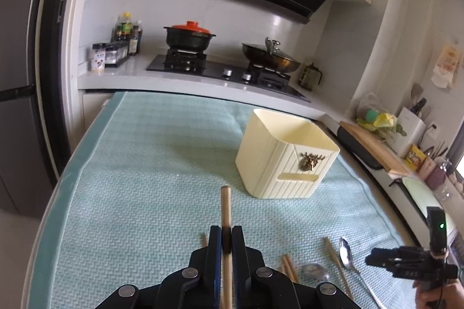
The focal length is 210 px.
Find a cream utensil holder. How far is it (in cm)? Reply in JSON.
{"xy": [287, 156], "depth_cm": 31.5}
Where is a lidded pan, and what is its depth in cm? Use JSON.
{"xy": [270, 55], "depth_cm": 77.5}
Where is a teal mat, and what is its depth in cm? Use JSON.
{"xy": [126, 193], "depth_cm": 30.7}
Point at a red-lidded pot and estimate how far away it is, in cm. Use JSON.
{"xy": [189, 35], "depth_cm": 70.5}
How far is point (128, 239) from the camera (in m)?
0.25
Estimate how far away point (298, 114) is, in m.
0.80
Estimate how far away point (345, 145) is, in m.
0.71
